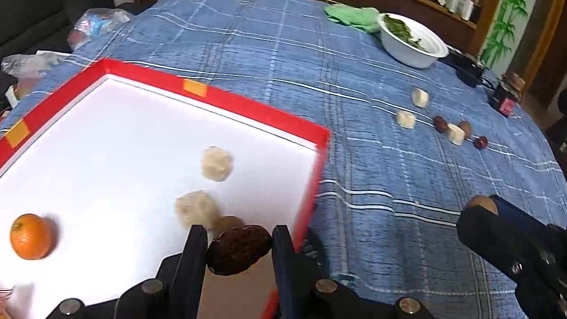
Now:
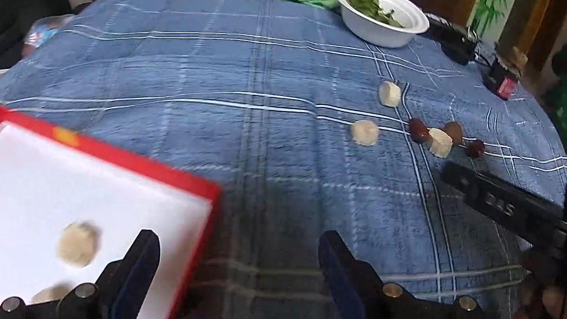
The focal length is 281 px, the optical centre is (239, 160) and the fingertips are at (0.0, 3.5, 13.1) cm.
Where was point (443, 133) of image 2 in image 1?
[458, 128]
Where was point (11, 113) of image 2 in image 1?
[124, 66]
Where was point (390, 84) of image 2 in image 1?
[420, 91]
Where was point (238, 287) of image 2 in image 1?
[342, 199]
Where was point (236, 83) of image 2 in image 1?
[312, 76]
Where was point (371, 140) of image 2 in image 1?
[409, 125]
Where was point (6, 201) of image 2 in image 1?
[122, 134]
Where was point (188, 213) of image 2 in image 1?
[305, 150]
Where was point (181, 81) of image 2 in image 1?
[271, 69]
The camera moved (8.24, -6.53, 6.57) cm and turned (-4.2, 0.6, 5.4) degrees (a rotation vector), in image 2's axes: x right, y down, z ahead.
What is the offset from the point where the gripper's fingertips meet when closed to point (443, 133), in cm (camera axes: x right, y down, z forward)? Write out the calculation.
In image 1: (458, 128)
Lens distortion: too large to triangulate
Depth by eye ≈ 21.9 cm
Right of the camera ≈ 19.9 cm
Down from the camera ≈ -2.6 cm
Offset = (right, down, depth) - fingertips = (19.9, -2.6, 21.9) - (0.0, 3.5, 13.1) = (19.9, -6.1, 8.8) cm
Would the fingertips close on that exact spot? no
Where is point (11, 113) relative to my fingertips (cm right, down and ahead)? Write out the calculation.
In image 1: (124, 66)
Lens distortion: too large to triangulate
Depth by eye ≈ 20.0 cm
Right of the camera ≈ -21.8 cm
Down from the camera ≈ -4.5 cm
Offset = (right, down, depth) - fingertips = (-21.8, -4.5, 20.0) - (0.0, 3.5, 13.1) = (-21.8, -8.0, 6.9) cm
Would the fingertips close on that exact spot? no
